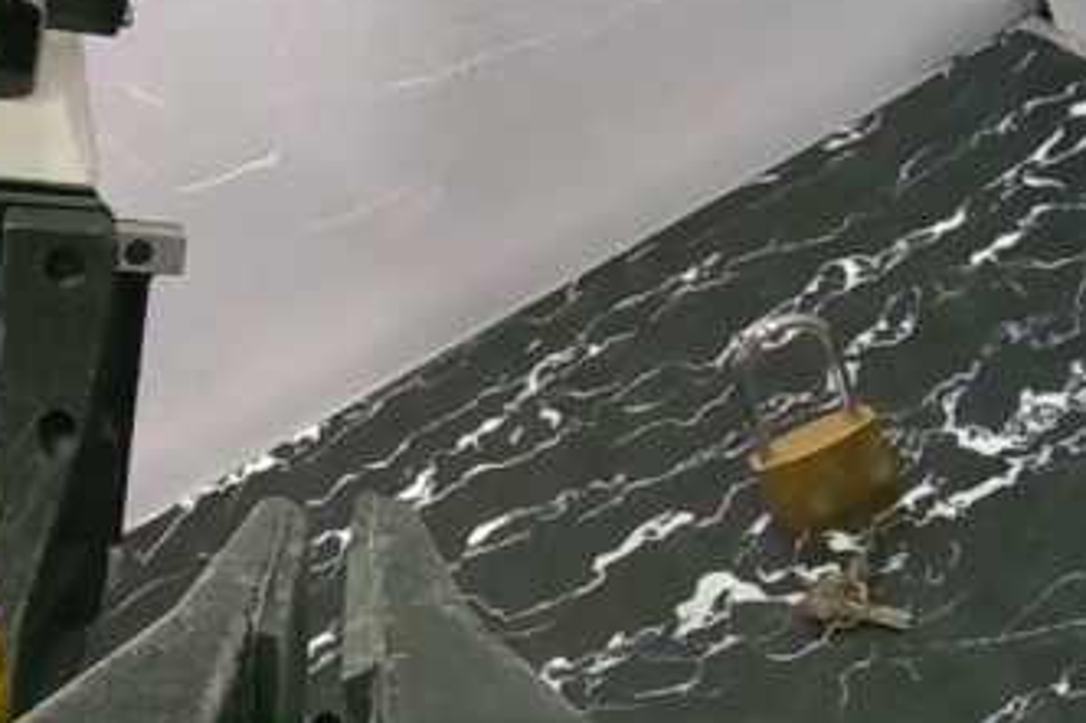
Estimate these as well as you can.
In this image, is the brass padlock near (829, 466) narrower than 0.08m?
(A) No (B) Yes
B
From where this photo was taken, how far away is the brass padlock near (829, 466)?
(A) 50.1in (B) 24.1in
B
